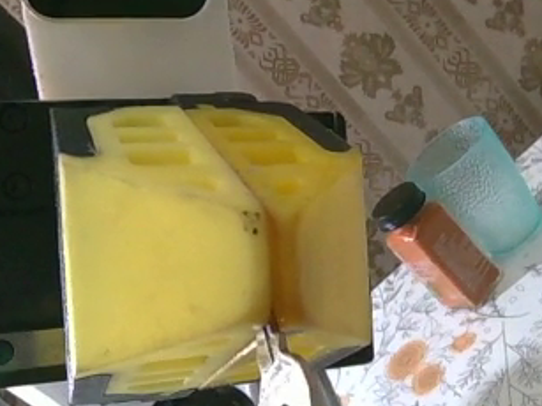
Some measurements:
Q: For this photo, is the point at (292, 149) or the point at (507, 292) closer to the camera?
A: The point at (292, 149)
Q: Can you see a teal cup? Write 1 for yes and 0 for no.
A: 1
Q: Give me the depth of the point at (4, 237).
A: About 15.1 cm
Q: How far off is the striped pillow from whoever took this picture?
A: I can't tell, because I don't see any striped pillow.
